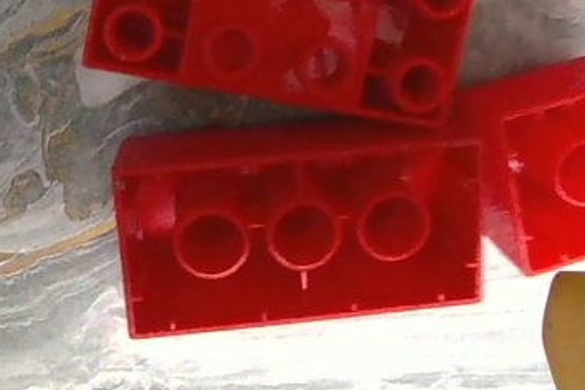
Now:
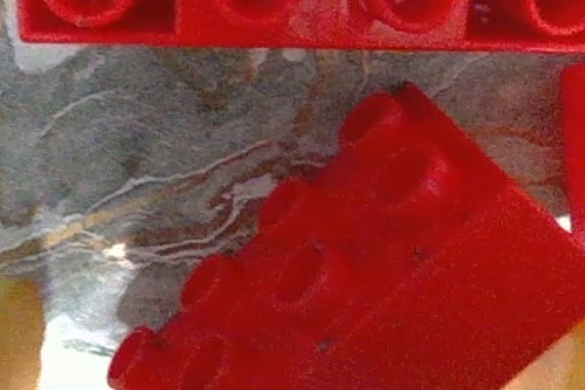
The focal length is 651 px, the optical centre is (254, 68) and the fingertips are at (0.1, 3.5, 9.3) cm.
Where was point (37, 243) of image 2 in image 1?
[92, 232]
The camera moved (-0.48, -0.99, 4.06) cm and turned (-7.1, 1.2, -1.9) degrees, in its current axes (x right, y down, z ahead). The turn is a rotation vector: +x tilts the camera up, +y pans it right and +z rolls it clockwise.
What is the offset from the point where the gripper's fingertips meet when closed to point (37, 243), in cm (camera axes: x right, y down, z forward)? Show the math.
Match in image 1: (92, 232)
Lens distortion: small
With the camera's turn undone = (92, 232) rotated by (7.1, -1.2, 1.9) degrees = (77, 144)
Shift in y = 144 - 243 = -99 px
Pixels from centre = 144 - 68 = 76 px
Depth = (focal length * move down - pixels from centre * move ahead) / shift = (651 * (-0.99) - 76 * 4.06) / (-99) = (-644.49 - 308.56) / (-99) = -953.05 / (-99) = 9.6 cm
Right of the camera = (x - centre x) * depth / focal length = (37 - 254) * 9.6 / 651 = -3.2 cm
Down from the camera = (y - centre y) * depth / focal length = (243 - 68) * 9.6 / 651 = 2.6 cm
From the fingertips = (right, down, depth) - fingertips = (-3.2, 2.6, 9.6) - (0.1, 3.5, 9.3) = (-3.3, -0.9, 0.3) cm
Would the fingertips close on that exact spot? maybe
